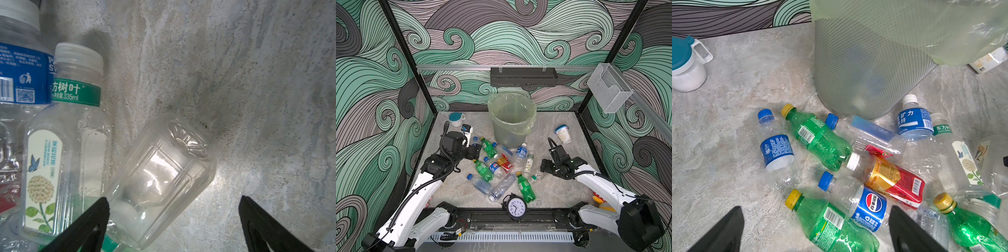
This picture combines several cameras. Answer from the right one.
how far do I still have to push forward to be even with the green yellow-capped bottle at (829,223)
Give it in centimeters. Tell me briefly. Approx. 9.9 cm.
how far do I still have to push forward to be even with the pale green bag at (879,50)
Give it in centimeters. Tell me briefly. Approx. 16.4 cm.
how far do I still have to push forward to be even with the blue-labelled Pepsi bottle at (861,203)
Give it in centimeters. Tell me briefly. Approx. 12.6 cm.
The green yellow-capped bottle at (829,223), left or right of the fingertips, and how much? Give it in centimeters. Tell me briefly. Roughly 2.2 cm right for the green yellow-capped bottle at (829,223).
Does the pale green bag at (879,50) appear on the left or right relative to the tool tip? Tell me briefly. From what I can see, right.
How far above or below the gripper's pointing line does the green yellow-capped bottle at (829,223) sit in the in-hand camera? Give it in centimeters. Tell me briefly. 16.5 cm down in the wrist view.
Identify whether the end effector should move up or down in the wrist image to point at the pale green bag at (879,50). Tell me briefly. Needs to go up.
